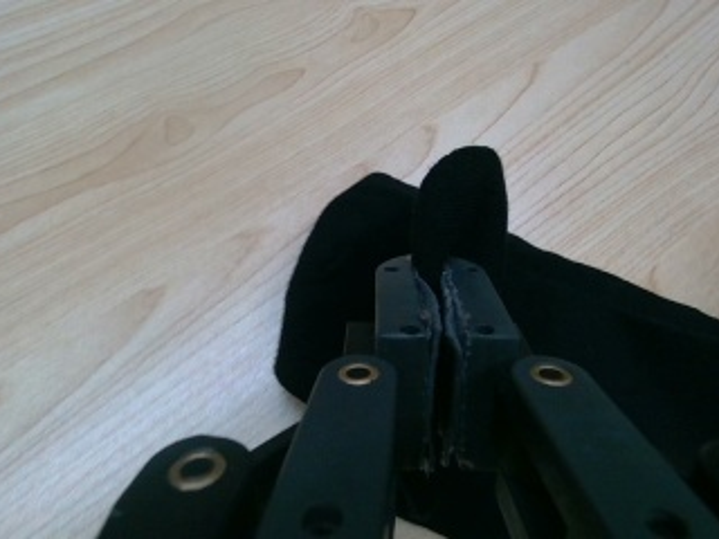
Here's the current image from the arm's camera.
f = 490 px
The estimated depth of the spot at [538, 391] from the camera is 0.068 meters.
The estimated depth of the spot at [603, 189] from the camera is 0.180 meters.
The estimated depth of the fabric near [461, 212] from the camera is 0.124 meters.
